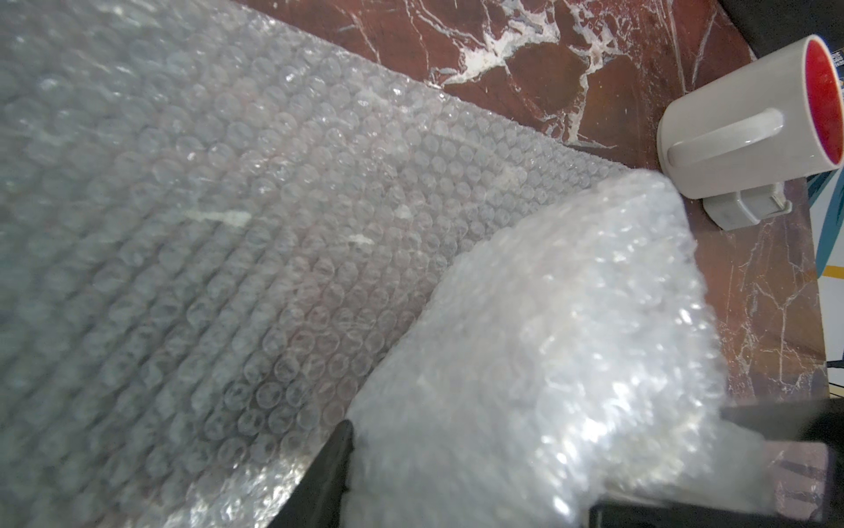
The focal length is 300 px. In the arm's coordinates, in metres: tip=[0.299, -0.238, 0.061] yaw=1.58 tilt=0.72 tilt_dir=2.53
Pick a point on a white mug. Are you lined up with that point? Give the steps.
White mug: at (754, 130)
Where the gripper would land if lowered vertically: (375, 389)
Error right in the picture ~ 0.223 m
Error up in the picture ~ 0.135 m
Picture right, in the arm's axes = (cos(yaw), sin(yaw)) = (cos(1.58), sin(1.58)) = (-0.009, 1.000)
Picture up, in the arm's axes = (-sin(yaw), cos(yaw)) = (-1.000, -0.009)
Move = error right * picture right + error up * picture up = 0.223 * (-0.009, 1.000) + 0.135 * (-1.000, -0.009) = (-0.137, 0.222) m
New position = tip + move = (0.299, -0.238) + (-0.137, 0.222) = (0.162, -0.016) m
Distance to move = sqrt((-0.137)**2 + 0.222**2) = 0.261 m
Lined up (within 0.02 m)? 0.261 >= 0.02, so no
